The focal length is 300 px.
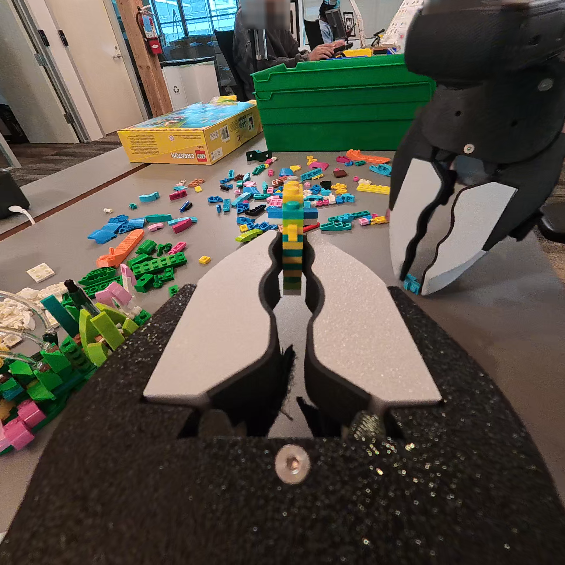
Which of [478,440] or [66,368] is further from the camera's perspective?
[66,368]

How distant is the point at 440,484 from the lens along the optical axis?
1.96 inches

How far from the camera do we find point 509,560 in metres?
0.043

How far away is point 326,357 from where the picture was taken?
0.074 m

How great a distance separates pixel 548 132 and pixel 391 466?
19.1cm

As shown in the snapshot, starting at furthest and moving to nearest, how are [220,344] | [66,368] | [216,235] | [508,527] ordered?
[216,235]
[66,368]
[220,344]
[508,527]

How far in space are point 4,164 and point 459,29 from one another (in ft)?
14.974

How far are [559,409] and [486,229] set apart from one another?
10.3 cm

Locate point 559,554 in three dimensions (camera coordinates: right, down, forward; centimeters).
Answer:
(4.1, 3.9, 4.6)

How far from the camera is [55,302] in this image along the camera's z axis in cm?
20.2

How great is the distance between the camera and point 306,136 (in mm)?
508

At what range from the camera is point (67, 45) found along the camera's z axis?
337.2cm

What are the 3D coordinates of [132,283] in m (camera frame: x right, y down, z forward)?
(-0.112, -0.001, 0.225)

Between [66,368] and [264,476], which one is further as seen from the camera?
[66,368]

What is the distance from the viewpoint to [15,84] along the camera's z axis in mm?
3560

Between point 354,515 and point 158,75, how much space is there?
4.069 meters

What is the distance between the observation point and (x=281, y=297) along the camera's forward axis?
9.63 inches

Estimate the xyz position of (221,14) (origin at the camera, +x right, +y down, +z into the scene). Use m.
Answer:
(-1.015, -4.469, 4.570)

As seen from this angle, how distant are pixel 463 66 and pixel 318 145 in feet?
1.461

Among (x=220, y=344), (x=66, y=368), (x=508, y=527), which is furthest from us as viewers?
(x=66, y=368)

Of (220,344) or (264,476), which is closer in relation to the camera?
(264,476)

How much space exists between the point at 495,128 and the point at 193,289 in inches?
7.49

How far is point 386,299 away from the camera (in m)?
0.090
